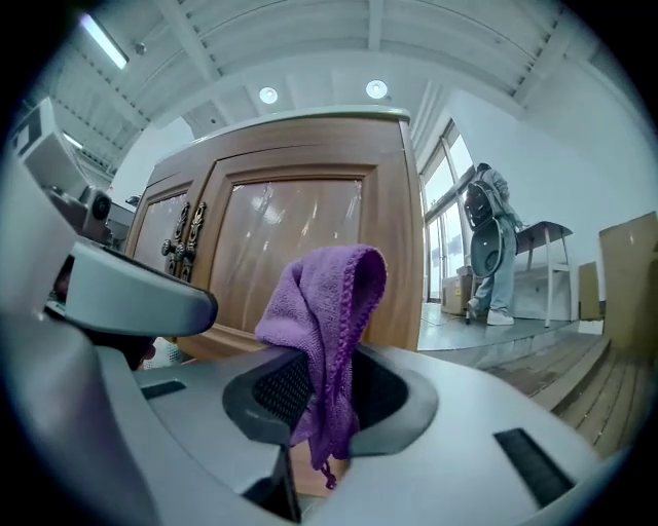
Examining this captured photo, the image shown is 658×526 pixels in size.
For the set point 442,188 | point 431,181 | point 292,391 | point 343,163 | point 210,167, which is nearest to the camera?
point 292,391

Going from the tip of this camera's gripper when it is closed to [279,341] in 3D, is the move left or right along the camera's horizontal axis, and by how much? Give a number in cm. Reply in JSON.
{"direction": "left", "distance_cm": 2.7}

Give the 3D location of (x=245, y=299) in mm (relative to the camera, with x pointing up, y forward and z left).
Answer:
(-37, 148, 91)

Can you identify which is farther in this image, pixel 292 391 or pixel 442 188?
pixel 442 188

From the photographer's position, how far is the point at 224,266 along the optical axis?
15.7 centimetres

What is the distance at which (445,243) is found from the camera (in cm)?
327.0

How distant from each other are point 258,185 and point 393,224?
0.168 m

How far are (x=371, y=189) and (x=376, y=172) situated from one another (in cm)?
2.5

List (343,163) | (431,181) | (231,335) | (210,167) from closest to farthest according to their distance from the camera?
(231,335) → (343,163) → (210,167) → (431,181)

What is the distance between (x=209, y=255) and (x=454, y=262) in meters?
3.909

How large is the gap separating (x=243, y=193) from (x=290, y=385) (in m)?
0.209

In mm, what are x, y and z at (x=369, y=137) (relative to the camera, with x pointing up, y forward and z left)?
(168, 168, -49)

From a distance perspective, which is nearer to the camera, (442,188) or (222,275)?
(222,275)

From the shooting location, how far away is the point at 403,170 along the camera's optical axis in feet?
0.502

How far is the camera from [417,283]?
0.132 metres

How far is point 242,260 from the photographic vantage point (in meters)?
0.156

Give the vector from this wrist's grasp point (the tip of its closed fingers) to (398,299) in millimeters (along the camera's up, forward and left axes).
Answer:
(22, 25, -66)

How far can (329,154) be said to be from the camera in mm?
166

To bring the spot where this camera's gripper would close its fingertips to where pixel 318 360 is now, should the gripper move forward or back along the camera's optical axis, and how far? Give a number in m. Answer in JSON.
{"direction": "back", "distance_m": 0.025}

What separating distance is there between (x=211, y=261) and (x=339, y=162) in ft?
0.630

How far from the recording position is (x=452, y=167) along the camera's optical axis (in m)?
2.800

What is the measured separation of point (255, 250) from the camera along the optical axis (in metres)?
0.157

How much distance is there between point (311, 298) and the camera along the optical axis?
9.9 centimetres

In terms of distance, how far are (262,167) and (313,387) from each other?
235 mm

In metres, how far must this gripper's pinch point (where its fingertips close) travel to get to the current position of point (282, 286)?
0.048

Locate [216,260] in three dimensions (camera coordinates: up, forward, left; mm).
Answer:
(5, 159, 138)

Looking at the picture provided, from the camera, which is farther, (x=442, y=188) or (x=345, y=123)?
(x=442, y=188)
